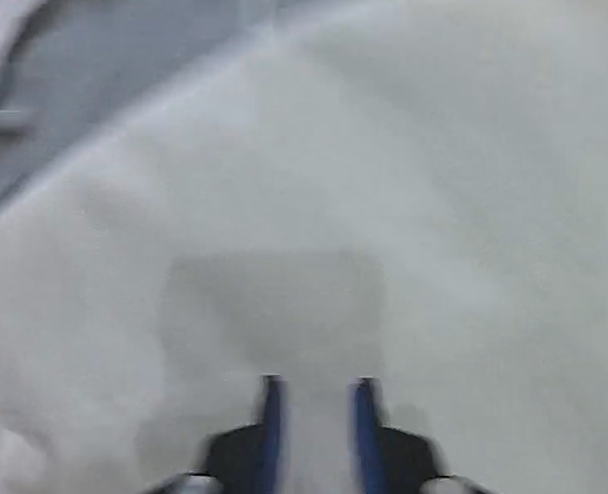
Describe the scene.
A pale, off-white sheet of fabric-like material fills most of the blurry view, with a blue-grey surface showing at the upper left. Two dark gripper fingers reach in from the bottom, and a soft shadow falls on the material near them.
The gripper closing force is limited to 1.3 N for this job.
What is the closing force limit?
1.3 N
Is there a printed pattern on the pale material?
No, it looks plain, with only soft creases and shadows visible.
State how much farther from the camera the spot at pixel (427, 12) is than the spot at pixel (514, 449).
Roughly 0.045 m farther from the camera.
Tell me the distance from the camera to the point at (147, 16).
It's 0.344 m away.
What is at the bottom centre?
It is a gripper with two dark, blue-tinted fingers.
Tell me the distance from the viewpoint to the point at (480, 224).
0.219 m, roughly.
